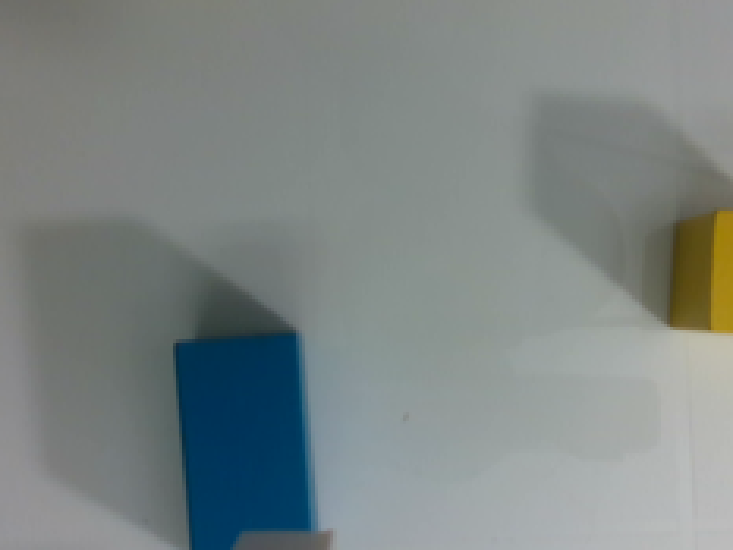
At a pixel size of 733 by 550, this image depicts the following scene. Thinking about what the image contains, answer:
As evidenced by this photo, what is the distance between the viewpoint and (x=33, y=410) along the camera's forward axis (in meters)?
0.253

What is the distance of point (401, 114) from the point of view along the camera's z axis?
9.92 inches

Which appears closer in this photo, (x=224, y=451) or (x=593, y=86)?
(x=224, y=451)

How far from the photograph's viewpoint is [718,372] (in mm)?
248

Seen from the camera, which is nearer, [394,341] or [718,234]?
[718,234]

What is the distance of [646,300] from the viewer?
0.816 feet

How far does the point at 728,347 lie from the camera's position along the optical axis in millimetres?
248

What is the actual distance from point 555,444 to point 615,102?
0.295 ft

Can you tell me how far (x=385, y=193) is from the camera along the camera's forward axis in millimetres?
252

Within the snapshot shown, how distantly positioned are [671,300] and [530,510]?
0.066 meters

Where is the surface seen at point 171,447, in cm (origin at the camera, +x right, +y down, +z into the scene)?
(-5.1, 4.5, 25.2)

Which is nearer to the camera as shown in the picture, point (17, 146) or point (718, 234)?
point (718, 234)

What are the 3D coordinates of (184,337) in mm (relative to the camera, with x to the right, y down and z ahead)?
(-48, 16, 252)

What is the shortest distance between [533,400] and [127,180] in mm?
120

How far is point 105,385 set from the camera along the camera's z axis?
252mm

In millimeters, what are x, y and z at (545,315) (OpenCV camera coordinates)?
(47, 11, 249)

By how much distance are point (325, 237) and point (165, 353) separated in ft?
0.170

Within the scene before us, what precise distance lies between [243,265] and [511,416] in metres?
0.080

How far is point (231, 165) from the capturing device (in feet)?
0.830

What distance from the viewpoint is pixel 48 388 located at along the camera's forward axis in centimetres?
25.3

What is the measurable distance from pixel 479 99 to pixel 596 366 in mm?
76
